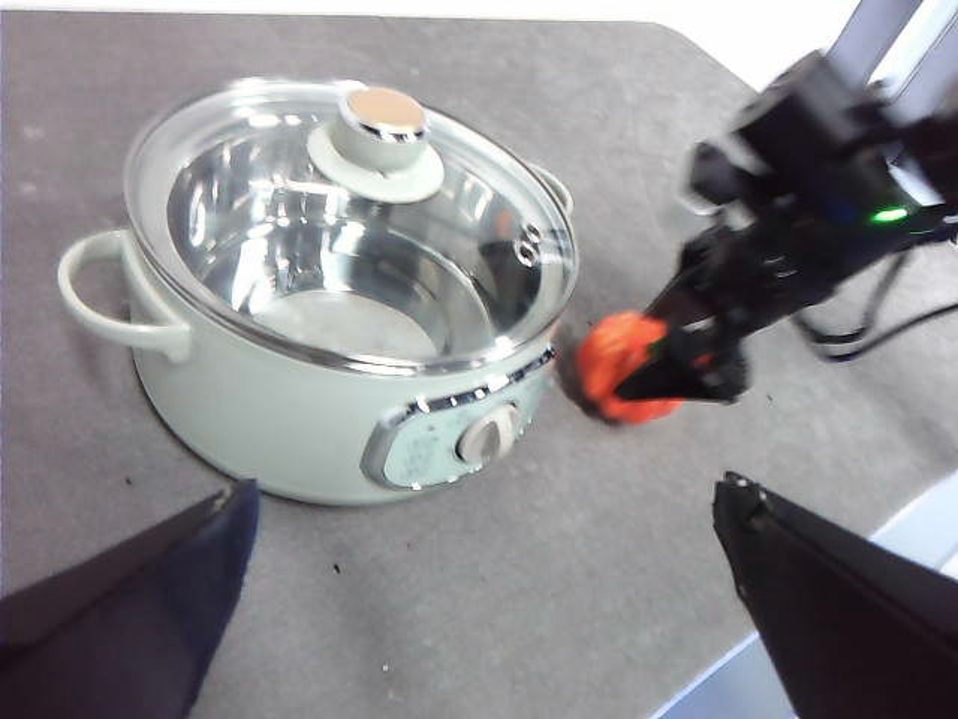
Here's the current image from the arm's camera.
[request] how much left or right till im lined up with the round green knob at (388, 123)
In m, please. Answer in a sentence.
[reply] Centering the tool tip on the round green knob at (388, 123) calls for a sideways translation of 0.050 m to the left.
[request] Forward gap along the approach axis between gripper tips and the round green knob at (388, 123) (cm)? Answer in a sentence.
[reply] The remaining forward travel before the fingers are even with the round green knob at (388, 123) is 23.8 cm.
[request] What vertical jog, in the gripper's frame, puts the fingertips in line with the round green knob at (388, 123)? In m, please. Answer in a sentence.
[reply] The TCP, moving up or down in gripper coordinates to center on the round green knob at (388, 123), needs to go 0.064 m up.
